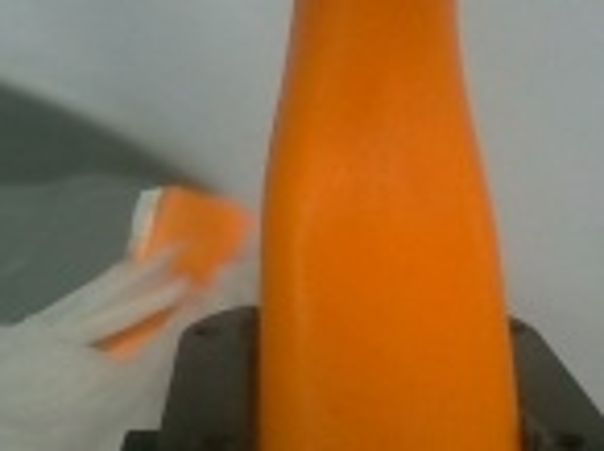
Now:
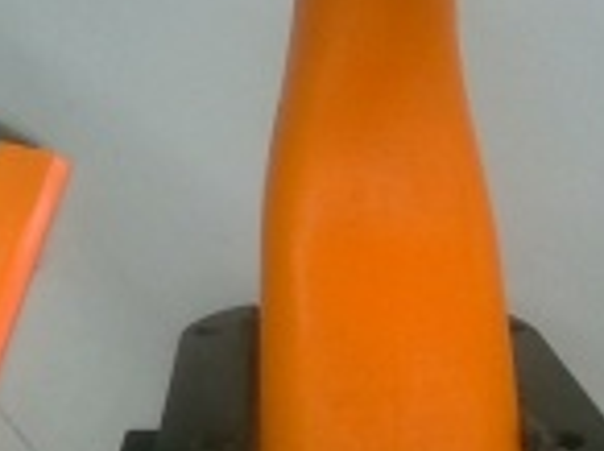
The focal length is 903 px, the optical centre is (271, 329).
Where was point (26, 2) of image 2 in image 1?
[202, 0]
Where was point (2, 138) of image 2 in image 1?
[166, 178]
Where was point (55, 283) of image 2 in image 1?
hidden
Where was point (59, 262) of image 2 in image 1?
hidden
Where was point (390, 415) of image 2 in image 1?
moved
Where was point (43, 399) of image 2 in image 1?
out of view
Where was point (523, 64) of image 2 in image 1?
out of view
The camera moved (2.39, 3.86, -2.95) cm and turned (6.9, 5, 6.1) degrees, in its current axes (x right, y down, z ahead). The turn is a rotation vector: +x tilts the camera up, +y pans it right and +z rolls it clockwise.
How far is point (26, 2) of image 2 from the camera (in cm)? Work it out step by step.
Same point in image 1: (202, 0)
Lens distortion: small
Without the rotation = (202, 0) rotated by (-6.9, -5, -6.1) degrees = (98, 128)
Parallax in y = 128 − 2 = 126 px
Pixels from centre = 128 − 329 = -201 px
Depth = (focal length × move down − pixels from centre × move ahead) ÷ parallax = (903 × 3.86 − (-201) × (-2.95)) ÷ 126 = (3485.58 − 592.95) ÷ 126 = 2892.63 ÷ 126 = 23.0 cm
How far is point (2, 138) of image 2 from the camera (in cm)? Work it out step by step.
Same point in image 1: (166, 178)
Lens distortion: small
Without the rotation = (166, 178) rotated by (-6.9, -5, -6.1) degrees = (77, 303)
Parallax in y = 303 − 138 = 165 px
Pixels from centre = 303 − 329 = -26 px
Depth = (focal length × move down − pixels from centre × move ahead) ÷ parallax = (903 × 3.86 − (-26) × (-2.95)) ÷ 165 = (3485.58 − 76.7) ÷ 165 = 3408.88 ÷ 165 = 20.7 cm
